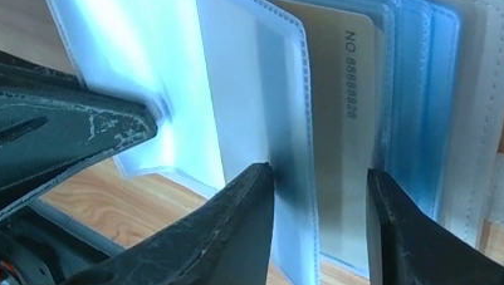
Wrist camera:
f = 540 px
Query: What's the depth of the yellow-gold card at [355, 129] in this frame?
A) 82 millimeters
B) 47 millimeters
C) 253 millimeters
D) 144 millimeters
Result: D) 144 millimeters
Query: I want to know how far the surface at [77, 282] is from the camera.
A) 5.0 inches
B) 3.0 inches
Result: B) 3.0 inches
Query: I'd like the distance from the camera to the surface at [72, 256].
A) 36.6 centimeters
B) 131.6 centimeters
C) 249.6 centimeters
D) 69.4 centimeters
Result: A) 36.6 centimeters
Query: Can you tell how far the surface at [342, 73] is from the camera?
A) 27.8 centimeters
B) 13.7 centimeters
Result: B) 13.7 centimeters
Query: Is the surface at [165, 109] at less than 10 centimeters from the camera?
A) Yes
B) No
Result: B) No
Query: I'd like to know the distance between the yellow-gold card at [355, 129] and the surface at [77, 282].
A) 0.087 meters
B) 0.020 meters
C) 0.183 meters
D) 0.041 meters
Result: A) 0.087 meters
